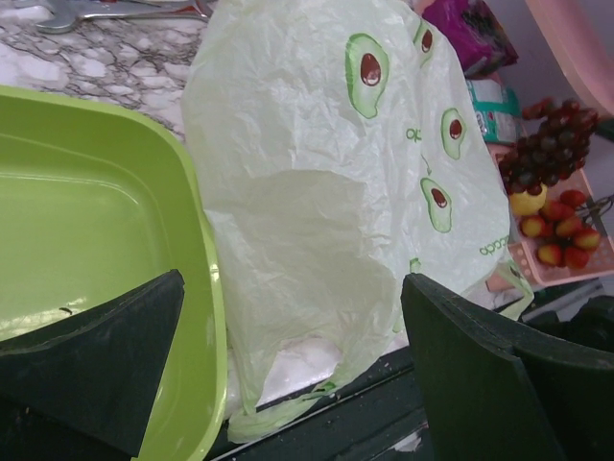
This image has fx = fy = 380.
Input: How far from point (549,434) is the green tray @ (95,191)? (in cm) Format: JSON
Output: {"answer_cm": 36.4}
